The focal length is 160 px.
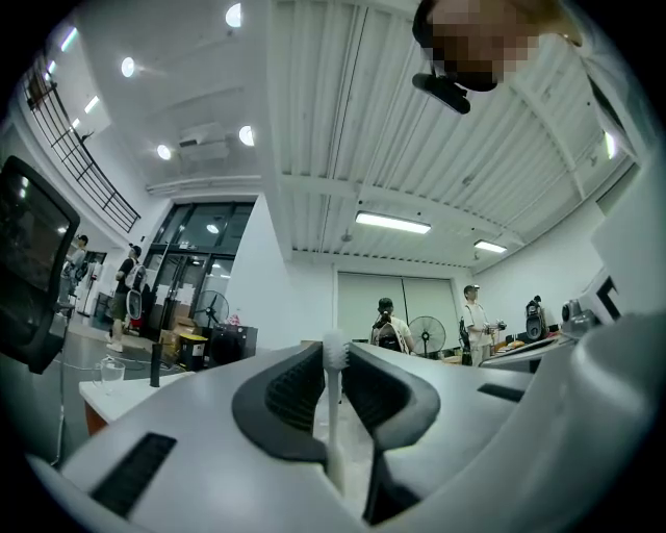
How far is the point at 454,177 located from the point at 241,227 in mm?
5153

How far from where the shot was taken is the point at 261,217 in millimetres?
4085

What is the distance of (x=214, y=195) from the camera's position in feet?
13.849

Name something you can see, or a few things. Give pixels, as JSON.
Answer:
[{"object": "dark bottle", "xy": [155, 364]}, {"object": "clear glass cup", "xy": [111, 367]}, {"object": "white table", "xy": [125, 387]}, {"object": "white toothbrush", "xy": [333, 407]}]

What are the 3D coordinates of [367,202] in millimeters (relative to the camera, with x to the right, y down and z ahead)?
(561, -993, 2292)

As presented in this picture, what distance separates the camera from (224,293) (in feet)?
11.229

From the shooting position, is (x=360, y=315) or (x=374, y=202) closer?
(x=374, y=202)

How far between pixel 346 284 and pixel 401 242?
5.326 ft

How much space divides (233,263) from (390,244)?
12.081 feet

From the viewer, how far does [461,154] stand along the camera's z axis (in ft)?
4.524

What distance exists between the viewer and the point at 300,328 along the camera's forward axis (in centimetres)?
309.1

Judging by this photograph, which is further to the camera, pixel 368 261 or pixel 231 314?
pixel 368 261

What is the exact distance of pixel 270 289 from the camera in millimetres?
3317

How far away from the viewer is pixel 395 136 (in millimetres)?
1373

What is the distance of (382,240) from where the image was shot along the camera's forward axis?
3.266 metres

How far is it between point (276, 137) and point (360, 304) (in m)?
3.495

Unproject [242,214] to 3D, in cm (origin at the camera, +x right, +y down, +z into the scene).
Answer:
(-283.3, -166.4, 453.0)

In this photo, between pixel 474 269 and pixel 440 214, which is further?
pixel 474 269
